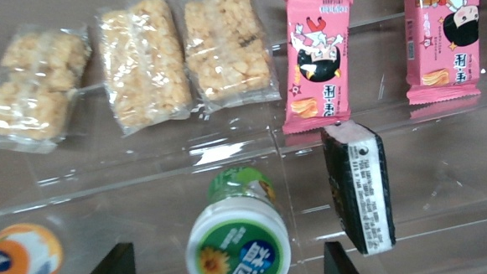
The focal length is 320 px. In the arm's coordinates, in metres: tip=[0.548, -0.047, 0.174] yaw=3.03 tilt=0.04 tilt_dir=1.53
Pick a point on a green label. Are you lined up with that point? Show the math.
Green label: pixel (238, 255)
Where the gripper would land: (233, 236)
Gap right in the picture ~ 0.002 m
Gap up in the picture ~ -0.010 m
Picture right, in the arm's axes = (cos(yaw), sin(yaw)) = (cos(3.03), sin(3.03)) = (-0.994, 0.111)
Picture up, in the arm's axes = (-sin(yaw), cos(yaw)) = (-0.111, -0.994)
Move = gap right * picture right + gap up * picture up = 0.002 * (-0.994, 0.111) + (-0.010) * (-0.111, -0.994) = (-0.001, 0.010) m
New position = tip + move = (0.548, -0.047) + (-0.001, 0.010) = (0.547, -0.037) m
Distance to move = sqrt((-0.001)**2 + 0.010**2) = 0.010 m
Lined up (within 0.02 m)? 0.010 < 0.02, so yes
